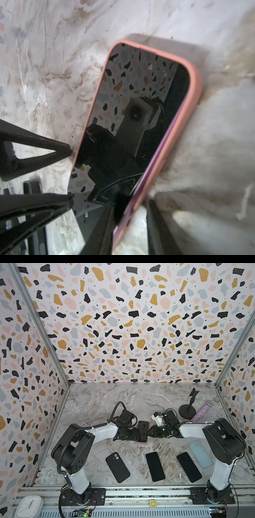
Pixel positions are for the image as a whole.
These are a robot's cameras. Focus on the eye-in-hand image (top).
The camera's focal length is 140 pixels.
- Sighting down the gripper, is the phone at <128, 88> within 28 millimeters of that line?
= No
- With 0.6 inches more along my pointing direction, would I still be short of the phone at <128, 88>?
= Yes
